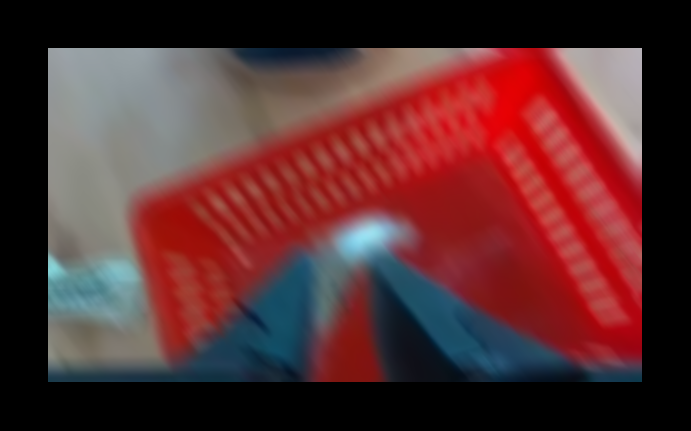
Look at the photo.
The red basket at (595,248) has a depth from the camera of 6in.
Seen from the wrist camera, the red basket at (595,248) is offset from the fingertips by 4in right.
